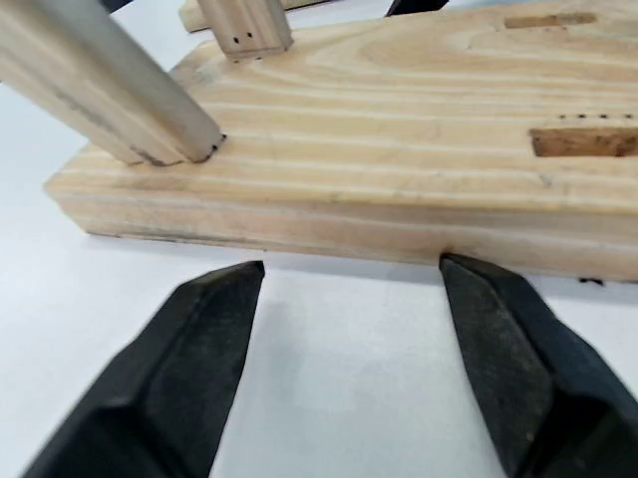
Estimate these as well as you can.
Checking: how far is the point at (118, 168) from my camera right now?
about 12.7 cm

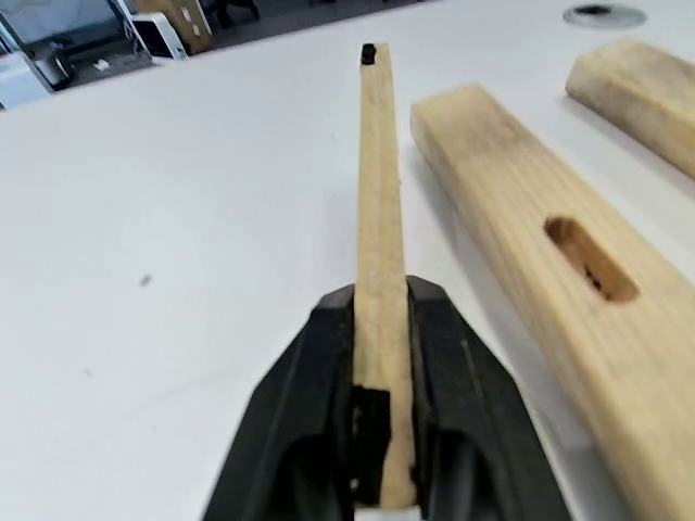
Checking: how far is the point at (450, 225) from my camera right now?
about 16.8 cm

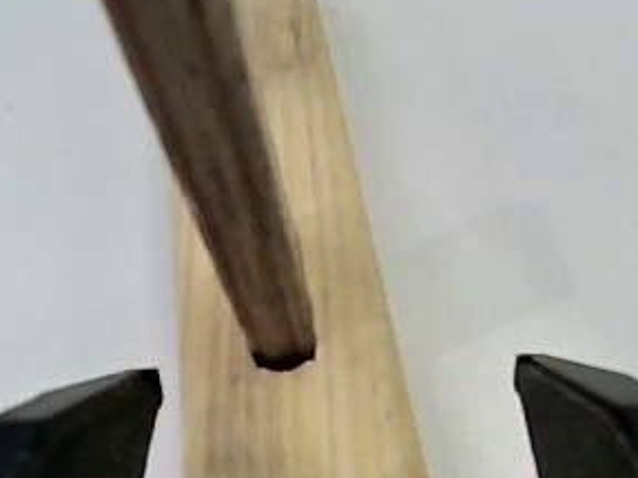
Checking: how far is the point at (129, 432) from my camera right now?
about 8.4 cm

